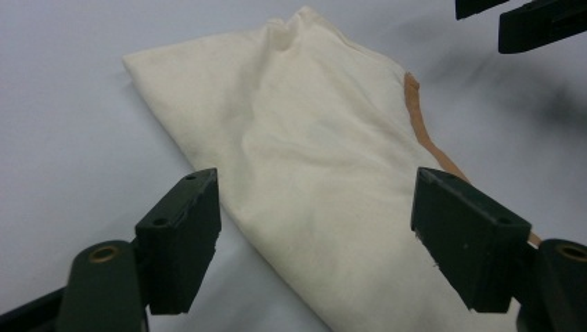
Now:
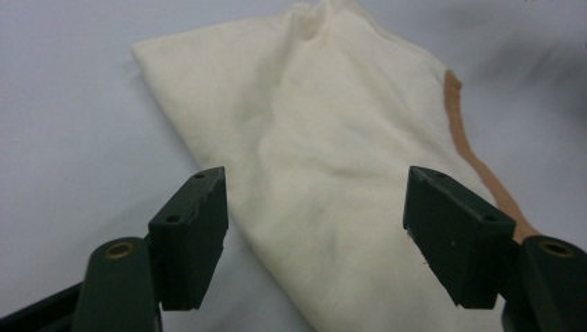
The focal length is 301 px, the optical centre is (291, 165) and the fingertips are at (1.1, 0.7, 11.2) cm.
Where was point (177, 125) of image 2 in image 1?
[167, 124]
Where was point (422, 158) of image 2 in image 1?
[387, 147]
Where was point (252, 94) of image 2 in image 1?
[235, 97]
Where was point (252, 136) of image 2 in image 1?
[236, 131]
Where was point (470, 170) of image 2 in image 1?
[428, 156]
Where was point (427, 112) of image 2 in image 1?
[390, 109]
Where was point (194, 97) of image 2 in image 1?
[182, 100]
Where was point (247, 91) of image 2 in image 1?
[230, 94]
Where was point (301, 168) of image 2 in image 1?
[281, 159]
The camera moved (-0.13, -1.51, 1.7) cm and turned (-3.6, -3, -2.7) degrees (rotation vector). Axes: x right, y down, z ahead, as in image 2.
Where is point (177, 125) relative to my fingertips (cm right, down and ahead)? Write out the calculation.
Same point in image 1: (167, 124)
Lens distortion: small
Without the rotation = (167, 124) rotated by (3.6, 3, 2.7) degrees = (186, 100)
Shift in y = 100 − 125 = -25 px
Pixels from centre = 100 − 165 = -65 px
Depth = (focal length × move down − pixels from centre × move ahead) / shift = (301 × (-1.51) − (-65) × 1.7) / (-25) = (-454.51 − (-110.5)) / (-25) = -344.01 / (-25) = 13.8 cm
Right of the camera = (x − centre x) × depth / focal length = (177 − 291) × 13.8 / 301 = -5.2 cm
Down from the camera = (y − centre y) × depth / focal length = (125 − 165) × 13.8 / 301 = -1.8 cm
From the fingertips = (right, down, depth) − fingertips = (-5.2, -1.8, 13.8) − (1.1, 0.7, 11.2) = (-6.3, -2.5, 2.6) cm
Between the fingers? no
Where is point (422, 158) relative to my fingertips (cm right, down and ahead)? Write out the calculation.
Same point in image 1: (387, 147)
Lens distortion: small
Without the rotation = (387, 147) rotated by (3.6, 3, 2.7) degrees = (406, 132)
Shift in y = 132 − 158 = -26 px
Pixels from centre = 132 − 165 = -33 px
Depth = (focal length × move down − pixels from centre × move ahead) / shift = (301 × (-1.51) − (-33) × 1.7) / (-26) = (-454.51 − (-56.1)) / (-26) = -398.41 / (-26) = 15.3 cm
Right of the camera = (x − centre x) × depth / focal length = (422 − 291) × 15.3 / 301 = 6.7 cm
Down from the camera = (y − centre y) × depth / focal length = (158 − 165) × 15.3 / 301 = -0.4 cm
From the fingertips = (right, down, depth) − fingertips = (6.7, -0.4, 15.3) − (1.1, 0.7, 11.2) = (5.6, -1.1, 4.1) cm
Between the fingers? no
